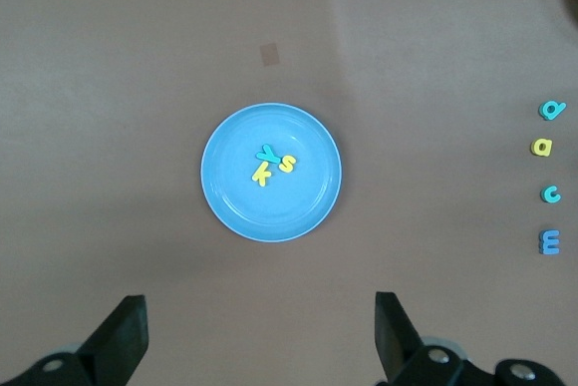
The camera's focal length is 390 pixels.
<question>Distance the end effector must still advance to draw even with the blue plate near (x=280, y=205)?</question>
<answer>39.9 centimetres</answer>
